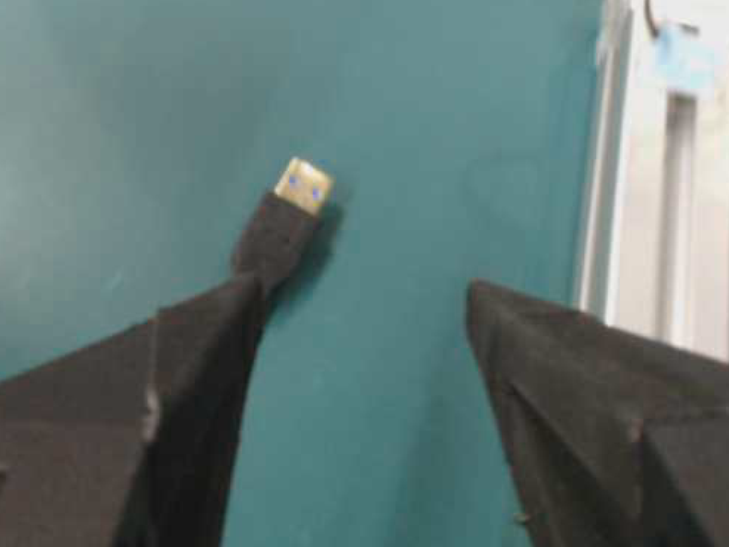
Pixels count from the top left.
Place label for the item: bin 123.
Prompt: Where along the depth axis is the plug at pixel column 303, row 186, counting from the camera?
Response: 242 mm, roughly.

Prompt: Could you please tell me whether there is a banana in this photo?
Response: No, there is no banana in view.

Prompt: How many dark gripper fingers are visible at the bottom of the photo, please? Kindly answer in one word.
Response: Two

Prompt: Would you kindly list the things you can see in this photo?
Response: I can see a black USB connector, two dark gripper fingers, a teal surface and a pale metal rail-like structure on the right.

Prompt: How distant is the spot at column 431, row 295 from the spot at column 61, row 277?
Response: Looks like 91 mm.

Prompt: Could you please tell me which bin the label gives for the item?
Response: Bin 123

